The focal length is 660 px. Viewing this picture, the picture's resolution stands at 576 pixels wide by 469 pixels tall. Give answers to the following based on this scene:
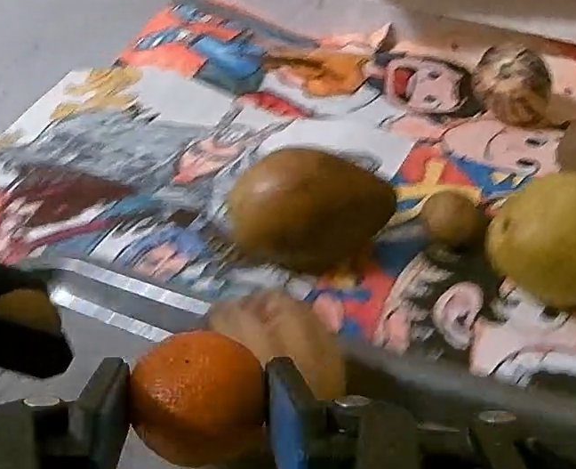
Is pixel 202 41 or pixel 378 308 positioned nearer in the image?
pixel 378 308

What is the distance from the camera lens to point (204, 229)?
1.056 feet

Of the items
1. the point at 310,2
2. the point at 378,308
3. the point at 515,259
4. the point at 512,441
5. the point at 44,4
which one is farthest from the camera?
the point at 44,4

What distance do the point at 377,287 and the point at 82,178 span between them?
0.592 ft

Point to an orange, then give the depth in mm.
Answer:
(198, 395), 121 mm

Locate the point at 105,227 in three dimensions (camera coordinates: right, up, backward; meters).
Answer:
(-0.090, 0.003, -0.322)

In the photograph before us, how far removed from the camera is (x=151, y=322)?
0.270 meters

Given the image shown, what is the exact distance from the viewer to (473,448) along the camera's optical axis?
0.090 m

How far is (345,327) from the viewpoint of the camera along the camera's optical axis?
0.267 metres

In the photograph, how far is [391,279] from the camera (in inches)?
11.38

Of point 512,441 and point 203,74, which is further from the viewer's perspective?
point 203,74

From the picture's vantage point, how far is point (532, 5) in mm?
418

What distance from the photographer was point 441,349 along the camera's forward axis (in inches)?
9.97

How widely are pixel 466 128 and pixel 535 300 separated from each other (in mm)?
163

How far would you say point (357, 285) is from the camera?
11.29 inches

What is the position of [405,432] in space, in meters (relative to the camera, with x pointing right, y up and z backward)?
(0.017, -0.028, -0.090)

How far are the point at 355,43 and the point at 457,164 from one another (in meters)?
0.196

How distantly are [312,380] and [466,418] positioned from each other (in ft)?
0.202
